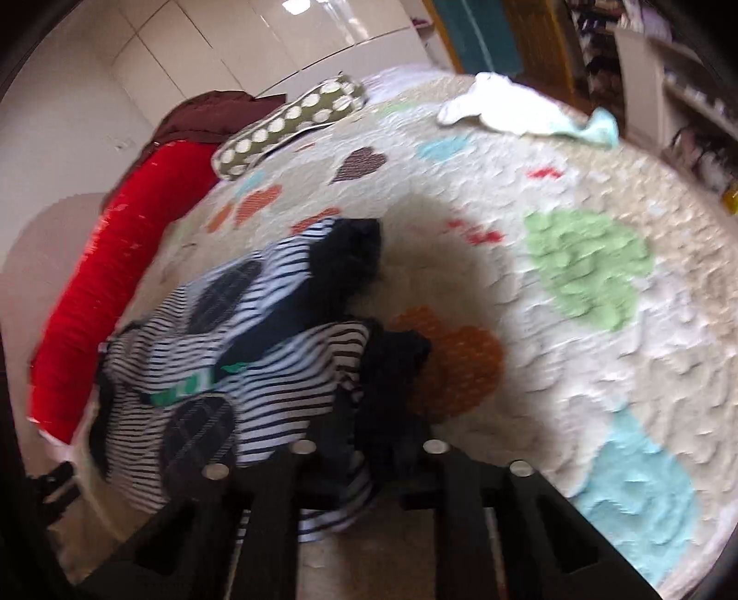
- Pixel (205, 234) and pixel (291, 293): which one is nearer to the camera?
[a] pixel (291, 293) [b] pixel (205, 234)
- [a]
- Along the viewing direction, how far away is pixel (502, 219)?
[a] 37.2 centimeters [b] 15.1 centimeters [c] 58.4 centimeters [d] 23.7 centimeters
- [b]
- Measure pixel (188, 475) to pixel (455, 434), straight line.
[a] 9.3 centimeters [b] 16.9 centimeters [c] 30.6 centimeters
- [b]
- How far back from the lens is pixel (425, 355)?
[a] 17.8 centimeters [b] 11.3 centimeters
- [b]
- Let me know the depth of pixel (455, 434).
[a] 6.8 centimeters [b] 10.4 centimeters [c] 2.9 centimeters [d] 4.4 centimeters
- [b]
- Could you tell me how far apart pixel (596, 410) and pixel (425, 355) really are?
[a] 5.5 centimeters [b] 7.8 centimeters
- [b]
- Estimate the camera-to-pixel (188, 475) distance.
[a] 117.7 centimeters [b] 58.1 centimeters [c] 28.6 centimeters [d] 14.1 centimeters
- [d]
